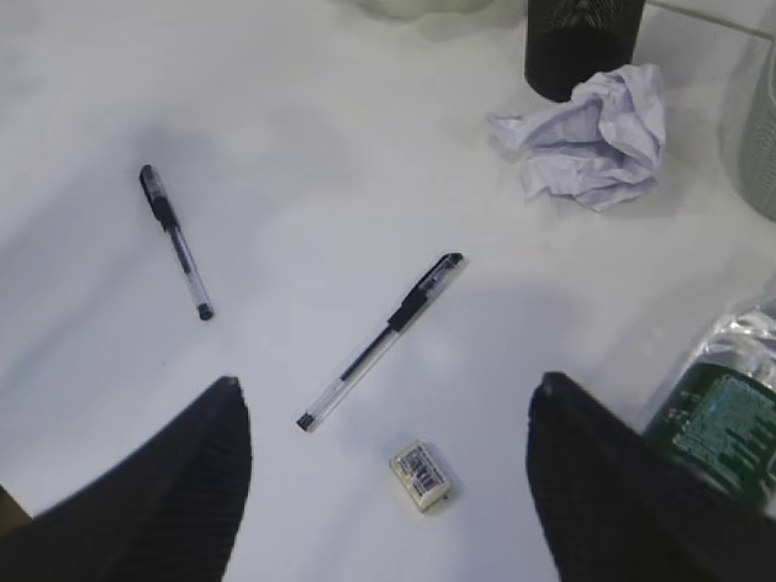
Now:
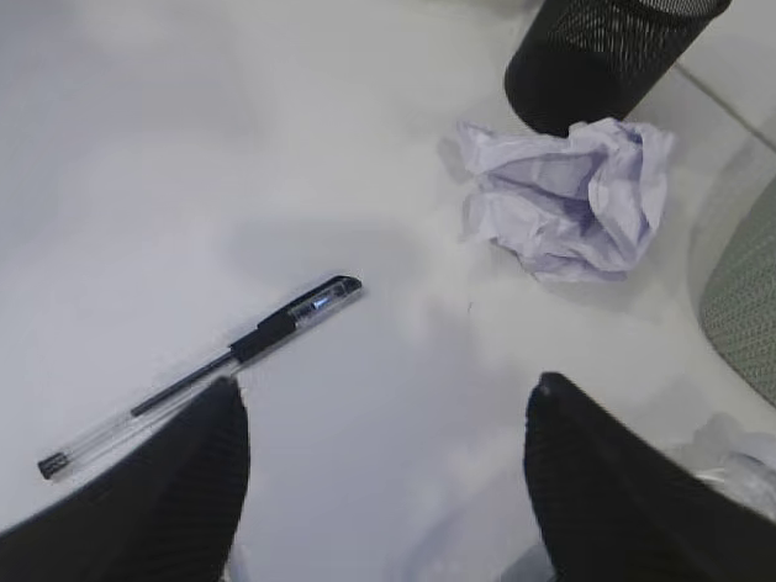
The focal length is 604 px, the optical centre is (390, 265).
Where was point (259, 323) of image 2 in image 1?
[402, 301]
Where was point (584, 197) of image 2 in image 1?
[601, 136]
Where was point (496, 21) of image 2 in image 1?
[506, 33]
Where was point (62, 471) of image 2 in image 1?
[312, 424]
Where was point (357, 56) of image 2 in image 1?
[410, 101]
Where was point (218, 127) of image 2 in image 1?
[333, 186]
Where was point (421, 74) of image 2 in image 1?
[460, 95]
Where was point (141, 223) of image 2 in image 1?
[305, 264]
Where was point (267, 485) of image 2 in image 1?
[440, 402]
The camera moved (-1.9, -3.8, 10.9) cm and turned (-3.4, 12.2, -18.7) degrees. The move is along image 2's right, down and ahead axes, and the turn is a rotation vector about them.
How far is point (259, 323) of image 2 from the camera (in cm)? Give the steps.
In image 1: (402, 301)
Lens distortion: small
Corrected for the turn = (402, 301) rotated by (3.4, -12.2, 18.7) degrees = (268, 247)
Parallax in y = 247 − 323 = -76 px
Pixels from centre = 247 − 265 = -18 px
Depth = (focal length × move down − pixels from centre × move ahead) ÷ parallax = (604 × (-3.8) − (-18) × 10.9) ÷ (-76) = (-2295.2 − (-196.2)) ÷ (-76) = -2099 ÷ (-76) = 27.6 cm
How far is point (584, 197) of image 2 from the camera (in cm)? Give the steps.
In image 1: (601, 136)
Lens distortion: small
Corrected for the turn = (601, 136) rotated by (3.4, -12.2, 18.7) degrees = (502, 158)
Parallax in x = 502 − 584 = -82 px
Pixels from centre = 502 − 390 = 112 px
Depth = (focal length × move right − pixels from centre × move ahead) ÷ parallax = (604 × (-1.9) − 112 × 10.9) ÷ (-82) = (-1147.6 − 1220.8) ÷ (-82) = -2368.4 ÷ (-82) = 28.9 cm
